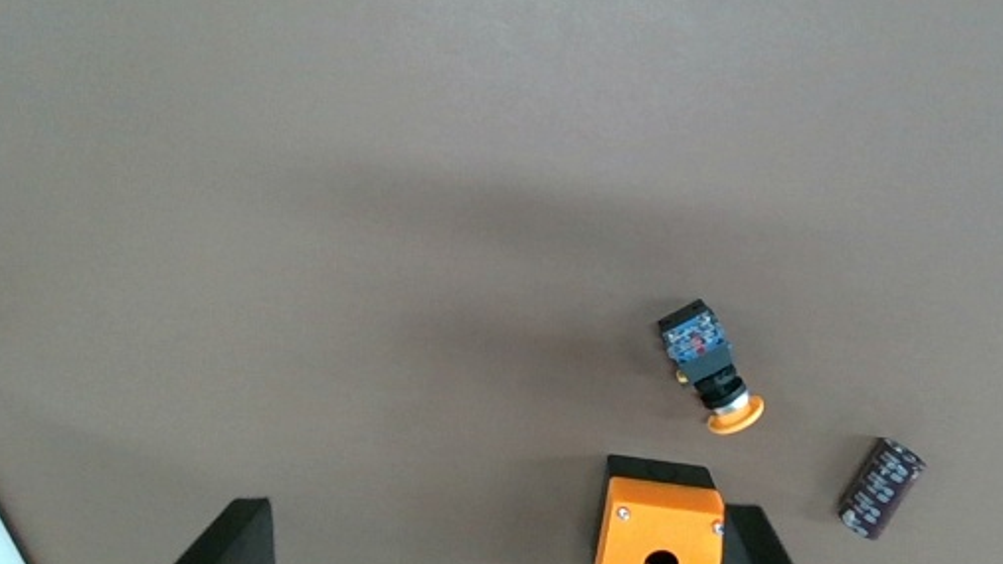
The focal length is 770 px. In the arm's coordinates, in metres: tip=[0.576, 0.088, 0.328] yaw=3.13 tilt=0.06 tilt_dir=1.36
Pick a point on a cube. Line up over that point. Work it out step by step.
Cube: at (657, 561)
Going straight down, the gripper lands at: (538, 248)
Offset right in the image ≈ 0.073 m
Offset up in the image ≈ -0.193 m
Image right, in the arm's axes = (cos(yaw), sin(yaw)) = (cos(3.13), sin(3.13)) = (-1.000, 0.012)
Image up, in the arm's axes = (-sin(yaw), cos(yaw)) = (-0.012, -1.000)
Move = offset right × image right + offset up × image up = 0.073 × (-1.000, 0.012) + (-0.193) × (-0.012, -1.000) = (-0.071, 0.194) m
Goal = tip + move = (0.576, 0.088) + (-0.071, 0.194) = (0.505, 0.282) m
Length of the move = √((-0.071)² + 0.194²) = 0.207 m
Lined up to begin with (within 0.02 m)? 0.207 ≥ 0.02, so no
